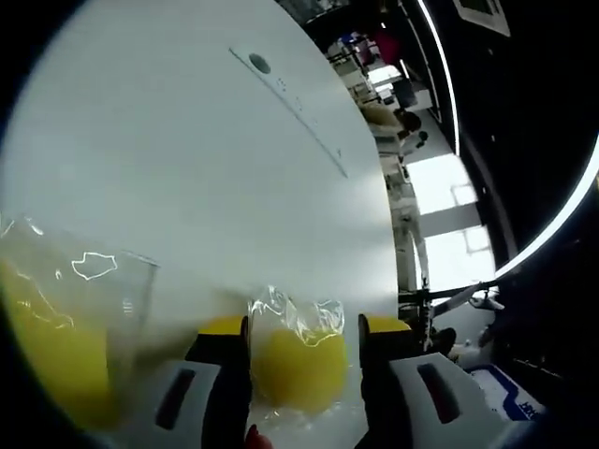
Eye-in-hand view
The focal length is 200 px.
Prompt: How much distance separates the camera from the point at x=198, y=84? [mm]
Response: 120 mm

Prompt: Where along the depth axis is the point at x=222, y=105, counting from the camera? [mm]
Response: 141 mm

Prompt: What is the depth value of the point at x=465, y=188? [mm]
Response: 3814 mm

